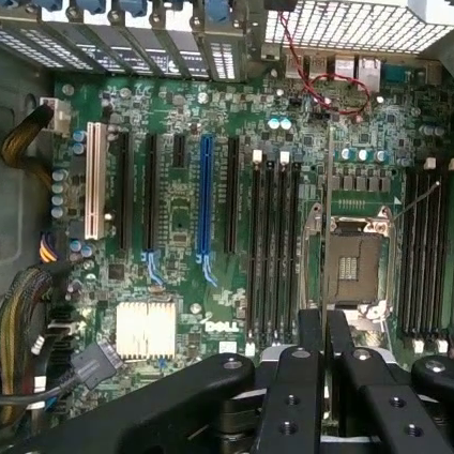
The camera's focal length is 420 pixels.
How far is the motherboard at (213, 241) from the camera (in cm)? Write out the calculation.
Actual size ~ 31.4 cm
Endpoints: (56, 245), (453, 235)
Apparent size = sqrt((453 - 56)**2 + (245 - 235)**2) = 397 px
Distance = focal length * actual size / apparent size = 420 * 31.4 / 397 = 33.2 cm
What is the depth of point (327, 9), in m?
0.198
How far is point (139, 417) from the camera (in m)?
0.080
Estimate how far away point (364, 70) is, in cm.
31.4
